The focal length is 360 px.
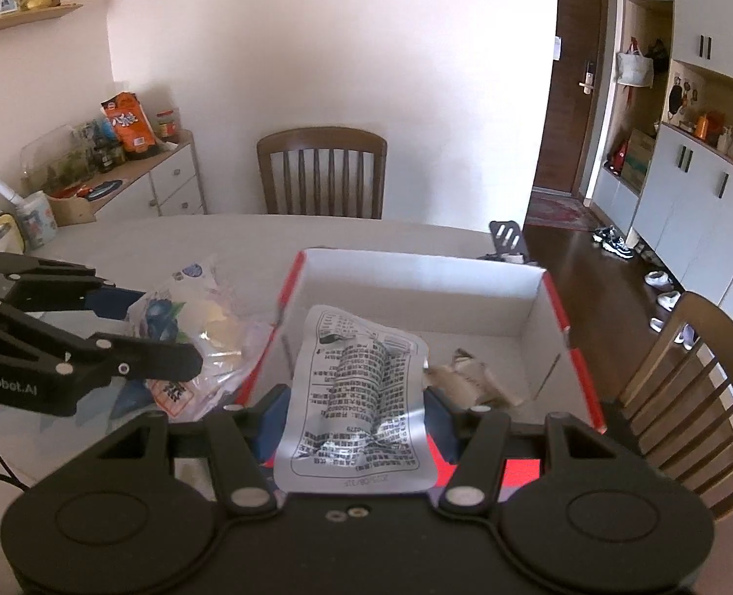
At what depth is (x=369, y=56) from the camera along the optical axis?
99.0 centimetres

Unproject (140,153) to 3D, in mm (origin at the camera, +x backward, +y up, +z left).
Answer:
(-1007, 503, 775)

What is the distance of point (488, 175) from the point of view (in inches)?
48.30

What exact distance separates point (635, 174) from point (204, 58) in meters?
2.62

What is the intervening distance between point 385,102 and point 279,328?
3.432 ft

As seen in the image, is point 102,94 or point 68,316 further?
point 102,94

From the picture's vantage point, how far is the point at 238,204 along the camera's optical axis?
54.10 inches

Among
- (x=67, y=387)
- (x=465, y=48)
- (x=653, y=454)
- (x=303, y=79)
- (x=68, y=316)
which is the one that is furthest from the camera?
(x=303, y=79)

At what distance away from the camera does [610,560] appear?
3.2cm

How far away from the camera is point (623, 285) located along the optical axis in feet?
5.94

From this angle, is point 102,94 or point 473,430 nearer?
point 473,430

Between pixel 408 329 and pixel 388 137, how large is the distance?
0.94 meters

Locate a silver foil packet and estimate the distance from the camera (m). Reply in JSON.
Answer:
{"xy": [362, 393], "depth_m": 0.144}

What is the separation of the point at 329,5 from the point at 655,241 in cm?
223.4

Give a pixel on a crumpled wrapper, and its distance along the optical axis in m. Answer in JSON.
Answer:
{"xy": [470, 379], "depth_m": 0.338}

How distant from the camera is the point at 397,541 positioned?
0.146 ft

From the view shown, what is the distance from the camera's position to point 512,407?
35.3cm

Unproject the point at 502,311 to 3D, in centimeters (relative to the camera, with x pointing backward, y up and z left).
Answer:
(-41.7, -1.7, -16.4)

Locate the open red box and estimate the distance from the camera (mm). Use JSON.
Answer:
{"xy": [558, 315], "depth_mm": 325}

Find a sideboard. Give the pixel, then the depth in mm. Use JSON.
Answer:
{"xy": [128, 184], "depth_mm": 854}

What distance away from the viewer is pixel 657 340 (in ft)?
1.96
